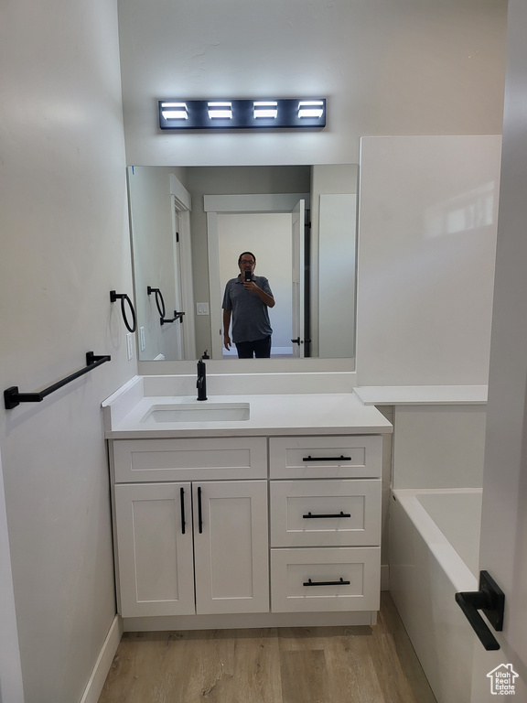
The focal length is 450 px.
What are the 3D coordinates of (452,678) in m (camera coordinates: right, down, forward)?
(0.61, 1.05, 1.46)

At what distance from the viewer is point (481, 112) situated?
2.19 m

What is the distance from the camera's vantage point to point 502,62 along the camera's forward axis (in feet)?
7.06

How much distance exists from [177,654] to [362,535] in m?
0.89

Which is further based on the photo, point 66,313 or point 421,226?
point 421,226

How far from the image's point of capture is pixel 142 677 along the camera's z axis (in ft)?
5.66

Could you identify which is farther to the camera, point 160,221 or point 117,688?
point 160,221

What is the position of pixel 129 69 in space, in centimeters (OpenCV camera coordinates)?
(-64, -134, 215)

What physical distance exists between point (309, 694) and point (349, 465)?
83 cm

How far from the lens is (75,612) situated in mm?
1455

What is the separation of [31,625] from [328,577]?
1168 mm

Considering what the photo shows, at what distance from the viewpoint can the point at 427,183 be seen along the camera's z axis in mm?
2203

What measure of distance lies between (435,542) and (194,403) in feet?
3.95

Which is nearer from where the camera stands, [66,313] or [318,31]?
[66,313]

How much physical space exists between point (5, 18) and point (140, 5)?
129cm

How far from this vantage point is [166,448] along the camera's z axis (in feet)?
6.01

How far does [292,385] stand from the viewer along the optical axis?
2.36 metres

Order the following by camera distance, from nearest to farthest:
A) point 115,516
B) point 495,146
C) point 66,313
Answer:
point 66,313 → point 115,516 → point 495,146

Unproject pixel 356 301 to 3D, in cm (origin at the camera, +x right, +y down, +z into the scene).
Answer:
(47, -25, 230)

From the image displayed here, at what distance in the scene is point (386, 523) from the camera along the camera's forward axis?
2.13 meters

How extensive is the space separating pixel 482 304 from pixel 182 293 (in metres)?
1.51

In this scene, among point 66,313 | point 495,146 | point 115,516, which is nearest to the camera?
point 66,313

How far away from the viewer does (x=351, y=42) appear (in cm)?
216
